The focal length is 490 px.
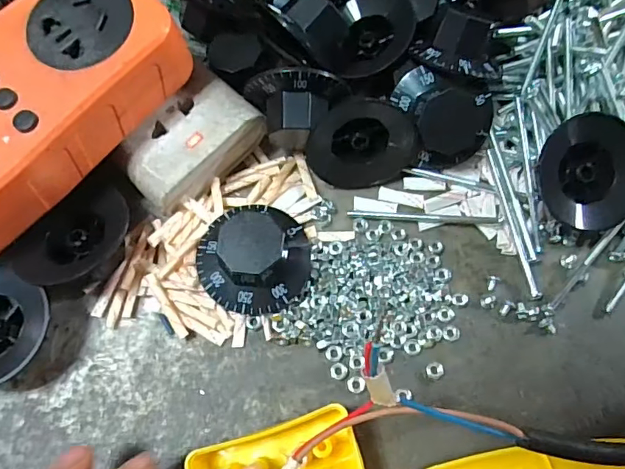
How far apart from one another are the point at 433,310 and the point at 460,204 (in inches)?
2.14

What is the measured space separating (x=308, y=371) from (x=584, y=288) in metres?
0.13

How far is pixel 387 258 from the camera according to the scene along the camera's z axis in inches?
8.64

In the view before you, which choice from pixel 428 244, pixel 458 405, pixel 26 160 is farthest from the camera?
pixel 428 244

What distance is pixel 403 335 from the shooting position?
0.687 ft

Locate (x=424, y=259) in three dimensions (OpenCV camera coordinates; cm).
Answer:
(5.1, 1.1, 22.2)

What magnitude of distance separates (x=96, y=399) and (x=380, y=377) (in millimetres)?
117

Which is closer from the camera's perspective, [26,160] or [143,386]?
[26,160]

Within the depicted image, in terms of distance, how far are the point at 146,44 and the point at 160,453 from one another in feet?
0.52

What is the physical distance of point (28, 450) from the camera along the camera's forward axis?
195 millimetres

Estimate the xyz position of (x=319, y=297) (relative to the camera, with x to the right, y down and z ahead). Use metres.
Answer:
(0.003, 0.027, 0.211)

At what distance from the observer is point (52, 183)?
19.6cm

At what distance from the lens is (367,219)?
0.755 ft

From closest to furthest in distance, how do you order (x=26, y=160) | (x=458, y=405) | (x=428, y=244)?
(x=26, y=160), (x=458, y=405), (x=428, y=244)

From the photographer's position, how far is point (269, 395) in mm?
204

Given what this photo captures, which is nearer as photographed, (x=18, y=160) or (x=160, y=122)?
(x=18, y=160)

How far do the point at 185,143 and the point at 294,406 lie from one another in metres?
0.12

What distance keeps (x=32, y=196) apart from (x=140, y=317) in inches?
2.57

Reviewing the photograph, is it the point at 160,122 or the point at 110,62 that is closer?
the point at 110,62

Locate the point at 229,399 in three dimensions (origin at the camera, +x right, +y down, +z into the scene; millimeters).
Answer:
(-34, 68, 203)

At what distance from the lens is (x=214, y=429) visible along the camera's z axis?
0.20 meters

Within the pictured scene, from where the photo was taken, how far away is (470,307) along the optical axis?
216mm

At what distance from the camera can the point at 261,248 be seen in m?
0.20
